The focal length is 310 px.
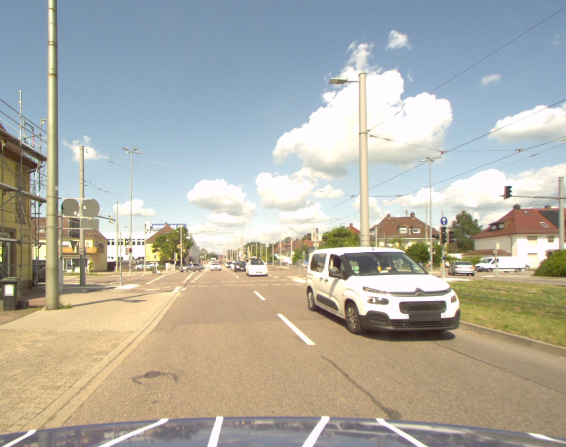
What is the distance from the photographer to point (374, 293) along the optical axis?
6.40 metres

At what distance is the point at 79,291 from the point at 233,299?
8.82 metres

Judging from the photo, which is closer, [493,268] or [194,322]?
[194,322]

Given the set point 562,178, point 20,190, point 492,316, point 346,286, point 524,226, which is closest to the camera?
point 346,286

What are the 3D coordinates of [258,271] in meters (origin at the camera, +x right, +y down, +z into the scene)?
(-2.41, 4.28, 27.74)

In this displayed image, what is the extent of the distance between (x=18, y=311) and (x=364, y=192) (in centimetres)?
1260

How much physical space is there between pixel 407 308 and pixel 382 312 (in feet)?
1.55

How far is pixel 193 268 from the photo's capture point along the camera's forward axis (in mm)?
47617

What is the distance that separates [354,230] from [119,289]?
69898 mm

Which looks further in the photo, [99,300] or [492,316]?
[99,300]

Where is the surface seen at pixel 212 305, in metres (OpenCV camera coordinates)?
(-2.55, 2.92, 10.68)

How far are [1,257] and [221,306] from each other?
11212 millimetres

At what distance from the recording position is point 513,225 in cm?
6396

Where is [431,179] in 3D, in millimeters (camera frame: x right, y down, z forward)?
(17560, -5029, 44199)

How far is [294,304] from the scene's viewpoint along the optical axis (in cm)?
1083

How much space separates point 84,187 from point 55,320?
14.2 m

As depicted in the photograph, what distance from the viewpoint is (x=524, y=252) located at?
61.8m

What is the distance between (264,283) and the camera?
19.6 meters

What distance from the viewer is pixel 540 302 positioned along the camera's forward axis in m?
11.6

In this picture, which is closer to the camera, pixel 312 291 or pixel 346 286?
pixel 346 286

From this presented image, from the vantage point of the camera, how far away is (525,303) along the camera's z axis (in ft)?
37.7

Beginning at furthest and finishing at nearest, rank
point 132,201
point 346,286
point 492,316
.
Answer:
point 132,201 → point 492,316 → point 346,286

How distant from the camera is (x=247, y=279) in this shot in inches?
915
